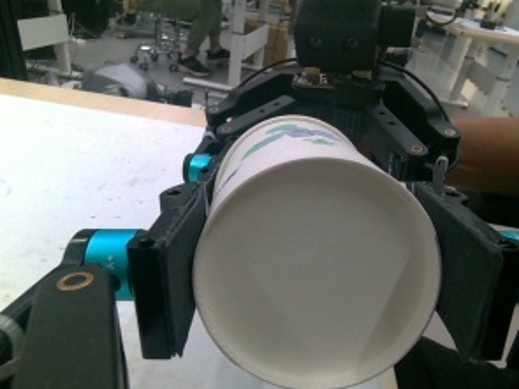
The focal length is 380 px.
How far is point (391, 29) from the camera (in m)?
0.19
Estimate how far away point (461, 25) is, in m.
2.55
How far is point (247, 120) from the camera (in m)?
0.19
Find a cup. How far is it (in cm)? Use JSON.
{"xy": [315, 266], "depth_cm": 8.2}
